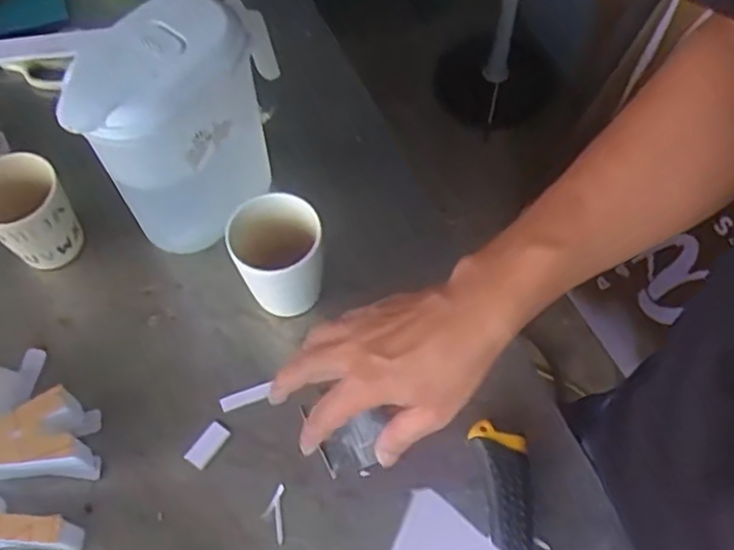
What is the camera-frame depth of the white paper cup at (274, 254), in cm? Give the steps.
Edges: (277, 192), (277, 316)
True size across the line of sight ≈ 10.2 cm
Size in pixels = 316 − 192 = 124 px
Focal length ≈ 720 px
Distance = focal length × true size ÷ size in pixels = 720 × 10.2 ÷ 124 = 59.2 cm
